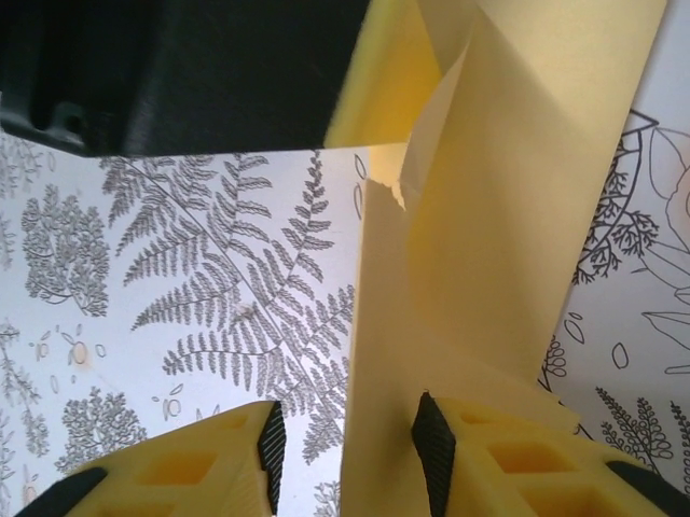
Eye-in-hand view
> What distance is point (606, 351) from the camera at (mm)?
94 millimeters
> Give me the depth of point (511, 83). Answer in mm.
105 millimeters
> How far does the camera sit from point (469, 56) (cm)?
10.9 centimeters
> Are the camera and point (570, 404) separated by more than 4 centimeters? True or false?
True
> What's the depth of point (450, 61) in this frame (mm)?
108 millimeters
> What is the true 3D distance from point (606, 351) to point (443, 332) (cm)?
3.7 centimeters
